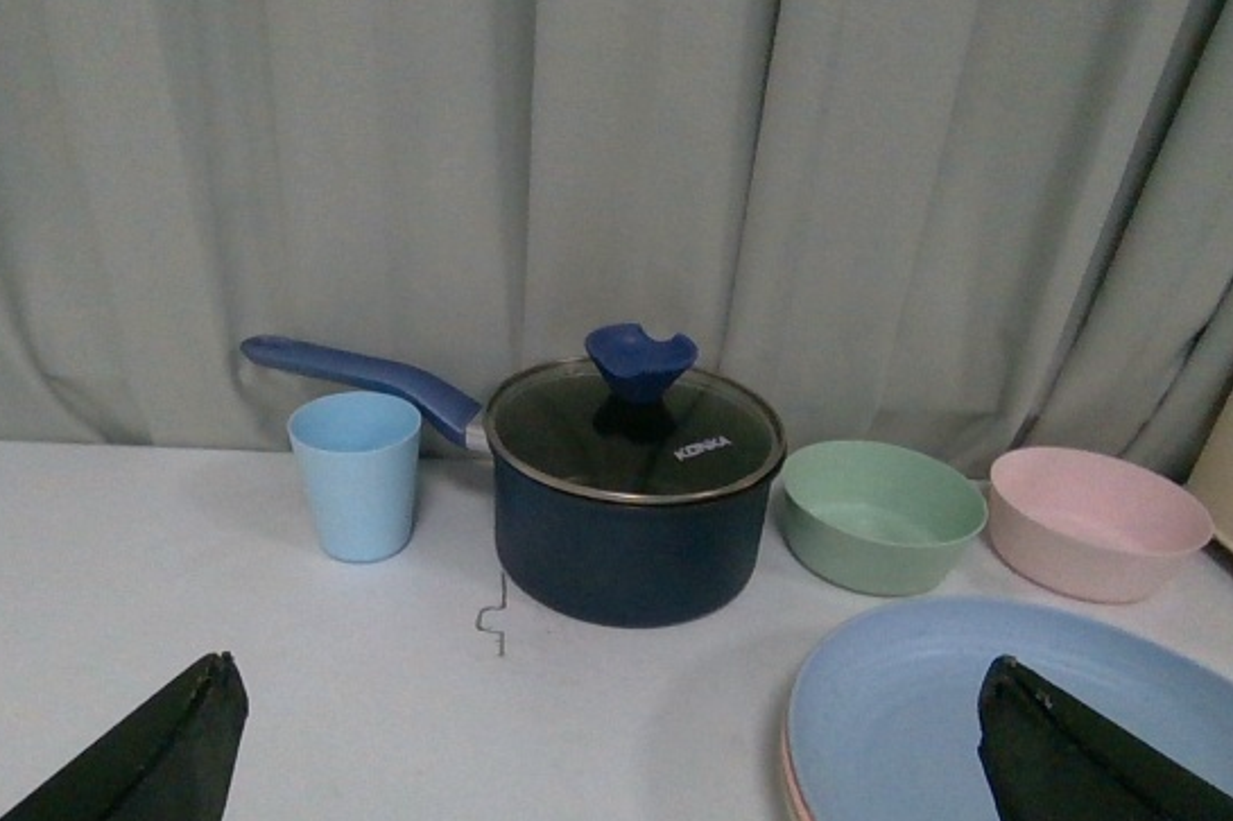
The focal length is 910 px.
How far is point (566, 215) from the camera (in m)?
0.533
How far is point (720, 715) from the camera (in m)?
0.447
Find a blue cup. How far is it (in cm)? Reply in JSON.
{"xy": [372, 516], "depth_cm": 53.0}
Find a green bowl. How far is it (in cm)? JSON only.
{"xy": [876, 516], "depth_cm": 60.1}
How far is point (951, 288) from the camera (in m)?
0.567
